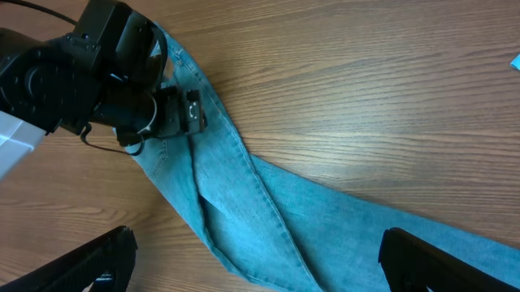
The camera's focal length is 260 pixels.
Is the jeans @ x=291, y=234 less than 20 cm away from the gripper tips or not? (Y/N) -> N
